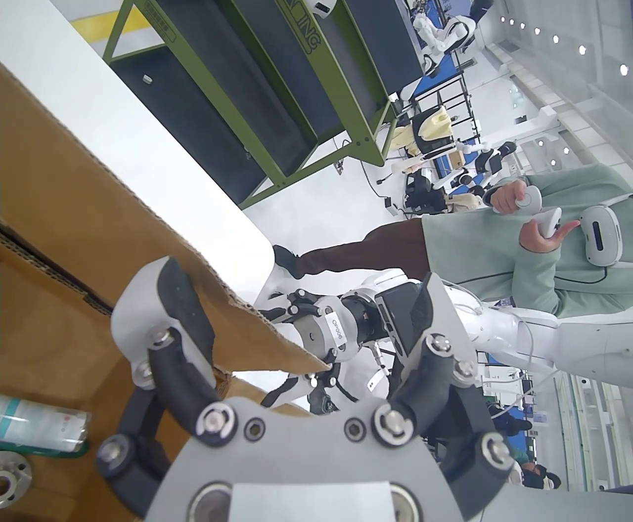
pixel [494, 86] depth estimate: 447.0 centimeters.
greater camera distance (pixel [419, 369], pixel [414, 140]): Pixel [414, 140].
nearest pick (pixel [339, 183], pixel [409, 465]): Pixel [409, 465].
camera proximity pixel [229, 115] vs pixel [76, 52]: Pixel [76, 52].
3D dist pixel [76, 52] to pixel [414, 140]: 249.3 centimeters.
pixel [494, 86] to pixel [419, 369] straight line: 687.6 centimeters.
